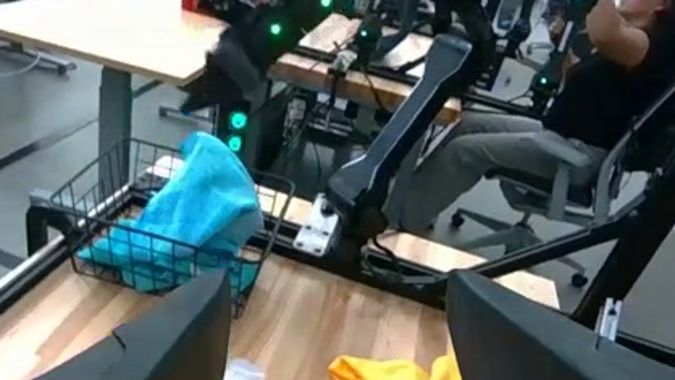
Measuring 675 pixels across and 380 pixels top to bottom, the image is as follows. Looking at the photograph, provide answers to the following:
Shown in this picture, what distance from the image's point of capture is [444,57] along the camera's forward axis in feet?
2.434

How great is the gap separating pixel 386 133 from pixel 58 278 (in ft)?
1.647

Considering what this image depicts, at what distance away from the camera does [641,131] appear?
2.139 metres

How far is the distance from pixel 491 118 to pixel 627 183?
2.223 ft

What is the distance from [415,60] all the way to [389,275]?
1353mm

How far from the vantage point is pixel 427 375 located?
2.177 ft

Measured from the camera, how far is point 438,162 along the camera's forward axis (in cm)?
219.1

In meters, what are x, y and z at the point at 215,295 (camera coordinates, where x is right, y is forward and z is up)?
(-0.021, 0.089, -0.018)

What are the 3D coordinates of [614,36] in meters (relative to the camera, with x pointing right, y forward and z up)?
(0.960, 1.904, 0.533)

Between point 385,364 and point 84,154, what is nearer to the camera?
point 385,364

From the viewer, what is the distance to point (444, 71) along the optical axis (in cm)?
73.7

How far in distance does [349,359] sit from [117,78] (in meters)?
1.516

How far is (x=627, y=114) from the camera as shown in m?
2.121

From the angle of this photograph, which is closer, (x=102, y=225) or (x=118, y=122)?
(x=102, y=225)

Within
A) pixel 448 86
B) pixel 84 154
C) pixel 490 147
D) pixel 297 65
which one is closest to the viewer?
pixel 448 86

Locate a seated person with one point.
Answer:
(617, 57)

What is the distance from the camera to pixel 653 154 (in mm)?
2161

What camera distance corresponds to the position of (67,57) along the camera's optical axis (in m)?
3.609
